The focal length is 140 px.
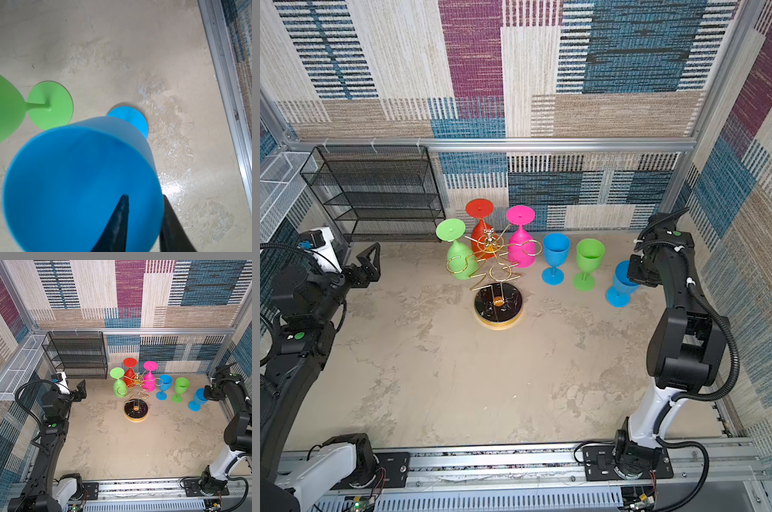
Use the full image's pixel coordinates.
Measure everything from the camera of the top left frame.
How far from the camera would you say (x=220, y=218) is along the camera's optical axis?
23.8cm

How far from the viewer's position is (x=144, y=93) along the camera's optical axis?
23.0cm

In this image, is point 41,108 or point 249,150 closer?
point 41,108

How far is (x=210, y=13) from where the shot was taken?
240 millimetres

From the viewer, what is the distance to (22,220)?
8.9 cm

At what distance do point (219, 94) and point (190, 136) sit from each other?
3.15 inches

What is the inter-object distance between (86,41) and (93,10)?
0.04 m

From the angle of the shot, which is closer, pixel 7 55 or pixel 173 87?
pixel 173 87

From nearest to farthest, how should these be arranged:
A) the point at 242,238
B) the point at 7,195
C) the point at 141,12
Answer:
the point at 7,195 < the point at 141,12 < the point at 242,238

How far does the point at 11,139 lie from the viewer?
266 mm

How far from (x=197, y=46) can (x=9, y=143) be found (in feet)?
1.13

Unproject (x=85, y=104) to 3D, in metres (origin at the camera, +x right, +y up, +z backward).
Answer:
(-0.065, 0.033, -0.244)

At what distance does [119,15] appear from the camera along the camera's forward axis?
22.0cm

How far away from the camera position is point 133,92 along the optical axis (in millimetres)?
232

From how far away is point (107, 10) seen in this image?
0.22m

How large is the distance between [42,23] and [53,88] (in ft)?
0.31

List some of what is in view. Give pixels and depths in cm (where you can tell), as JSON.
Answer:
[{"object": "edge rail", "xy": [234, 109], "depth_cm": 26.1}, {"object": "close blue wine glass", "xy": [79, 185]}]

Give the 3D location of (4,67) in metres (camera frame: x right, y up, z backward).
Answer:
(-0.192, 0.088, -0.252)
